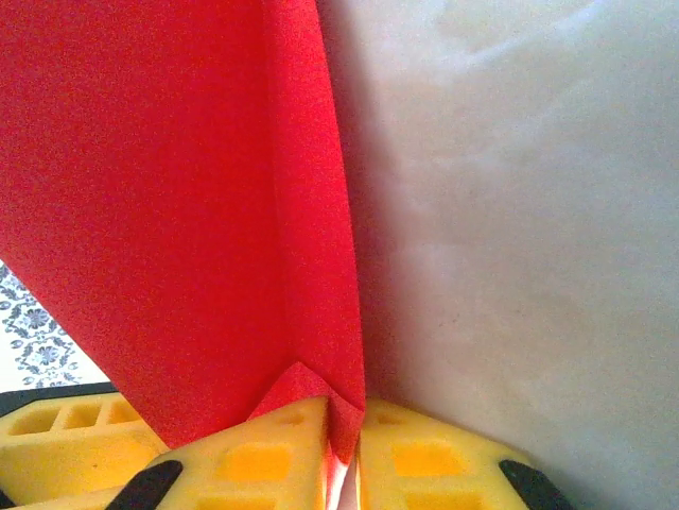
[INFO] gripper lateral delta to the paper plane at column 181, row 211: left 1.3 in
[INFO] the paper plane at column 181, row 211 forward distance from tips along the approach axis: 0.6 in
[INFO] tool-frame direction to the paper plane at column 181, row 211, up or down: up
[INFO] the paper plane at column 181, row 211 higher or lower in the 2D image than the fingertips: higher
